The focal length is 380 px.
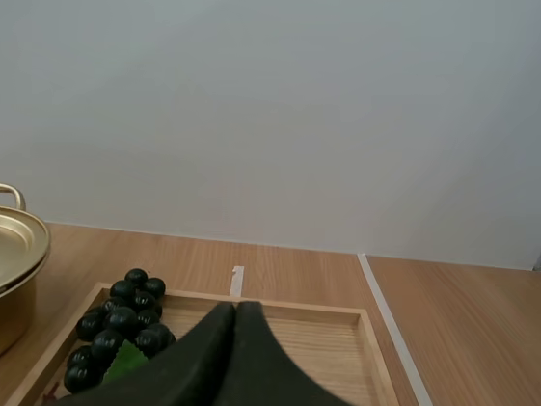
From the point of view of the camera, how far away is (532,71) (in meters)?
0.42

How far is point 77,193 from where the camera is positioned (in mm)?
483

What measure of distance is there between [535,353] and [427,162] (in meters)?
0.24

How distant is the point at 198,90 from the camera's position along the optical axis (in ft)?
1.41

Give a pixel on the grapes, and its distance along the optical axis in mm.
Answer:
[120, 322], 253 mm

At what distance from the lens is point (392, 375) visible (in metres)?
0.32

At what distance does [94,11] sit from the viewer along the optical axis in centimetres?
39.7

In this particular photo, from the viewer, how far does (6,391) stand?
26.8 cm

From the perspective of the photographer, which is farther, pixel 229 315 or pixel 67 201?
pixel 67 201

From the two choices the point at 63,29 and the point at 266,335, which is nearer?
the point at 266,335

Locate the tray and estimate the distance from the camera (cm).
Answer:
(332, 342), 33.6 cm

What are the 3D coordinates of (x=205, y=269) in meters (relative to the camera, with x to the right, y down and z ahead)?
(-0.076, 0.079, 0.441)

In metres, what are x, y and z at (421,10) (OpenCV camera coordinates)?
(0.161, -0.205, 0.396)

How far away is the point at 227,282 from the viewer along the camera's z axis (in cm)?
42.3

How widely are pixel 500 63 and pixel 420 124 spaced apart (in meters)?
0.11

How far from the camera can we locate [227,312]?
0.10 metres

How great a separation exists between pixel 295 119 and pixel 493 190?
27.8 centimetres

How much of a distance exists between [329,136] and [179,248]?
0.766 ft
